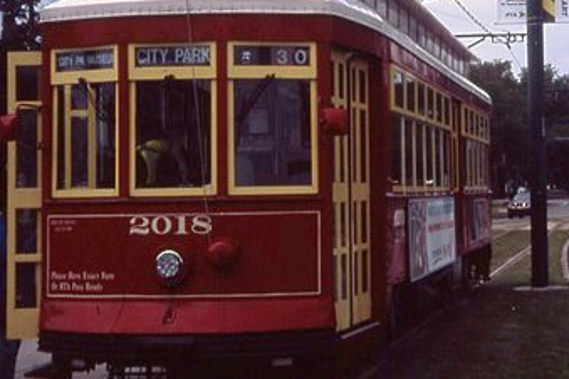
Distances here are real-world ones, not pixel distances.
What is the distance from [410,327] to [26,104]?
658cm

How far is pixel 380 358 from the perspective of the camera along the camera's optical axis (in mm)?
13099

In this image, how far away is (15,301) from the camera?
1110cm

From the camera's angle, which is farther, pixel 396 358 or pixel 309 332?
pixel 396 358

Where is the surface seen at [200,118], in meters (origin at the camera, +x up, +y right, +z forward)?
(0.56, -0.65, 10.38)

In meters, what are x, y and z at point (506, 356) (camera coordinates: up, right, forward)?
(-1.63, 2.16, 12.80)

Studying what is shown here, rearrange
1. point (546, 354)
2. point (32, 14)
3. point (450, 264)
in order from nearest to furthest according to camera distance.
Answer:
point (546, 354) < point (450, 264) < point (32, 14)

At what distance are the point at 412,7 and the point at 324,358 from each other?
699cm

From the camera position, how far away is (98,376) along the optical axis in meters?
13.0

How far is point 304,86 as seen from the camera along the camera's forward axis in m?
10.5

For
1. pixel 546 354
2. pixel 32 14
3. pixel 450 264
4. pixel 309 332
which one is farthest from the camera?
pixel 32 14

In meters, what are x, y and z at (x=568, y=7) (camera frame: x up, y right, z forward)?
(2.79, 4.36, 19.81)

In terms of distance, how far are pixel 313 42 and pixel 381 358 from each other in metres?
3.99

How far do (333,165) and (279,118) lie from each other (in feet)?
1.87

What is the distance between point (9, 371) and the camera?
11328 mm

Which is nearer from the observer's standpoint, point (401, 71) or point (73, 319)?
point (73, 319)

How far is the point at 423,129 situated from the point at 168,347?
5.38m

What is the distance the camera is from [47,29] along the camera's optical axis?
10.8m

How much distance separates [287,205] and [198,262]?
2.65 ft

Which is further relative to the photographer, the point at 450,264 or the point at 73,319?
the point at 450,264

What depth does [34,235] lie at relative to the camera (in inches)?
438

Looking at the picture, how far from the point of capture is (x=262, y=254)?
33.6 ft

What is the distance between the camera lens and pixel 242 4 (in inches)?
409
